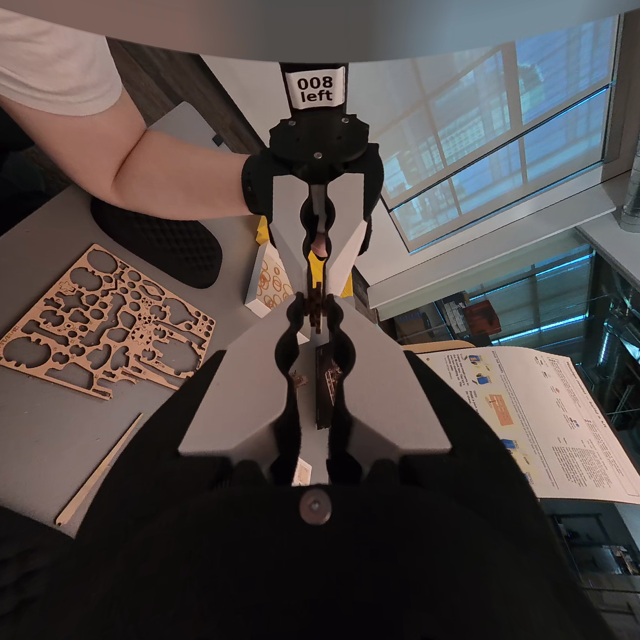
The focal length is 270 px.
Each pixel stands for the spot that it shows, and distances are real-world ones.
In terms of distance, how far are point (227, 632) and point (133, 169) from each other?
391 mm

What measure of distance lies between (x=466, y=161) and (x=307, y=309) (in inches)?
136.87

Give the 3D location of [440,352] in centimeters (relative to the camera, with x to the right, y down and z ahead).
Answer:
(27.6, 7.5, 61.6)

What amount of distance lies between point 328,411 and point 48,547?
1.392 feet

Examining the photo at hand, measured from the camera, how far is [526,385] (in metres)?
0.53

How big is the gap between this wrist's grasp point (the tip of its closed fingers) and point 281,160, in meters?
0.11

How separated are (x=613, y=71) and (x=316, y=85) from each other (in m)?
3.72

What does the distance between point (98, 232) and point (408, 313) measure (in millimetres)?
4004

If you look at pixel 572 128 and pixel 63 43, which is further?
pixel 572 128

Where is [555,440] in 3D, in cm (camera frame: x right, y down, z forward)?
(40.7, 20.8, 46.5)

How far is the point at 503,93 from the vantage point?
2370 millimetres

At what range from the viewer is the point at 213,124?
2070mm

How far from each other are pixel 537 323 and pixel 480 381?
551.6 cm

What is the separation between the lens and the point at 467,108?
245.7cm

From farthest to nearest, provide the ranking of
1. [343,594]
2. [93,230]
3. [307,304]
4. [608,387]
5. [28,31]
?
[608,387] → [93,230] → [28,31] → [307,304] → [343,594]

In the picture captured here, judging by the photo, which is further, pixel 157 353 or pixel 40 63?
pixel 157 353

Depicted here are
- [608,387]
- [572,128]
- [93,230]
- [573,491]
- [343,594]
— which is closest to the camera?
[343,594]

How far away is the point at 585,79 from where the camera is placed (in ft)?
7.50

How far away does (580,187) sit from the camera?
2.88m

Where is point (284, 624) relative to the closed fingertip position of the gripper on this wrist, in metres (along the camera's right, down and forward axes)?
(-0.003, 0.056, -0.115)

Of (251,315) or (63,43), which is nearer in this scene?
(63,43)

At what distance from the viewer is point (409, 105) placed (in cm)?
245.2

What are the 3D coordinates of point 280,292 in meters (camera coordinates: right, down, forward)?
(-0.093, -0.066, 0.635)

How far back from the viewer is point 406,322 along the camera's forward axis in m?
3.99

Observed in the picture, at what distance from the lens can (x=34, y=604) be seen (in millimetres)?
191

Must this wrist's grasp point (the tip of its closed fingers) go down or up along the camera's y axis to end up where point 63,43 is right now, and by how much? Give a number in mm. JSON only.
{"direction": "up", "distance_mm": 202}

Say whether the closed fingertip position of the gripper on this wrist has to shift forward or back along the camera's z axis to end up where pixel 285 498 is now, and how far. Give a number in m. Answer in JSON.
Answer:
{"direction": "back", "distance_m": 0.102}
